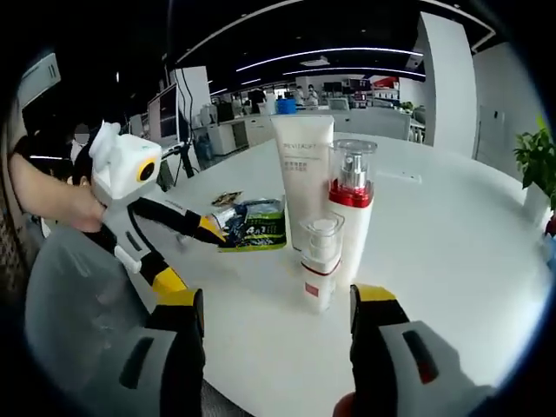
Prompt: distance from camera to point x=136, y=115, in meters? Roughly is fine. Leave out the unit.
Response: 3.36

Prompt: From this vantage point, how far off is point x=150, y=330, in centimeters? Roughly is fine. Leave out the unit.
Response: 5

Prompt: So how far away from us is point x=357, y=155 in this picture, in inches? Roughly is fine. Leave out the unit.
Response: 5

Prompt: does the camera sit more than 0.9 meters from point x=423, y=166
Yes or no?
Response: No

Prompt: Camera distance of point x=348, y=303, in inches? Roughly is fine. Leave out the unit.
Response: 7

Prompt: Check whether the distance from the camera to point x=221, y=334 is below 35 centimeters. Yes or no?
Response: Yes

